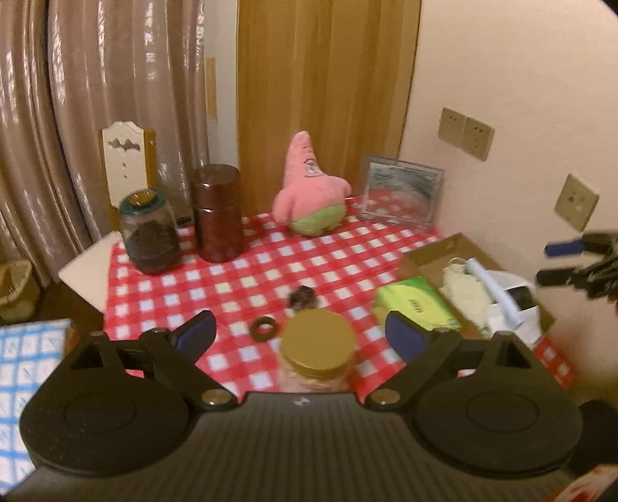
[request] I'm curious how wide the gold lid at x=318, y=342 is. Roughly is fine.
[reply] 90 mm
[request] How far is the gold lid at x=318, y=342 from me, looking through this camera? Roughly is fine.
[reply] 338 mm
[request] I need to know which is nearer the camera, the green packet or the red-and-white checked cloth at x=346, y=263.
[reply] the green packet
